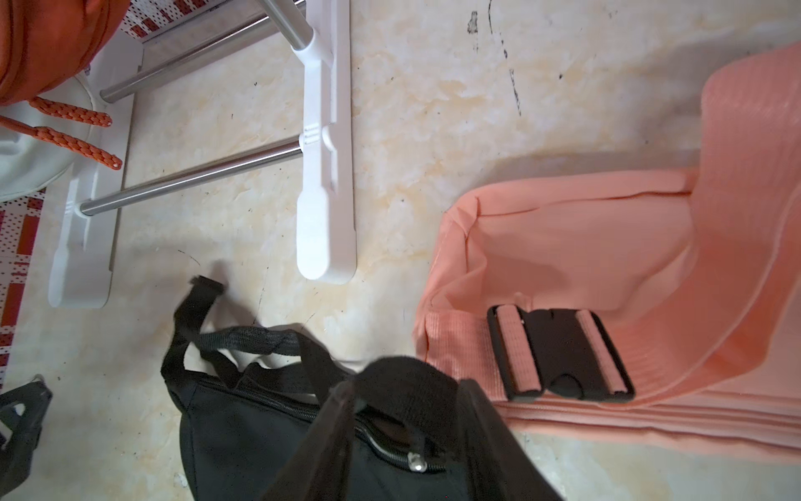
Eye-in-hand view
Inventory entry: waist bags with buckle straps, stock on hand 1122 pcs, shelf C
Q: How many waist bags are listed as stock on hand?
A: 1122 pcs
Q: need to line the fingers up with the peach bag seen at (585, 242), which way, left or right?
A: Right
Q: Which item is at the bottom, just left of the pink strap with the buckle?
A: The black zippered bag
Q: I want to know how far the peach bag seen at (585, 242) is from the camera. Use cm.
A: Roughly 18.5 centimetres
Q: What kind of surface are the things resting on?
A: A cream, marble-patterned surface
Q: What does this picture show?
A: A view from above of a black zippered bag and a peach bag with a buckle, near a white and metal rack, with dark gripper fingers at the bottom edge.
